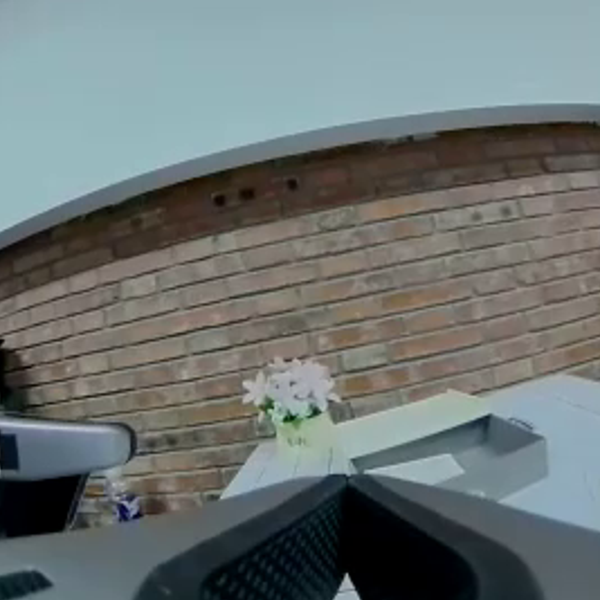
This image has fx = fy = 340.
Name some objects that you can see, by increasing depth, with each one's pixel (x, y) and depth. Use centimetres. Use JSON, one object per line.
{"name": "gray open box", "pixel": [497, 457], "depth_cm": 47.3}
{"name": "white flower bouquet", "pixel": [295, 396], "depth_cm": 63.0}

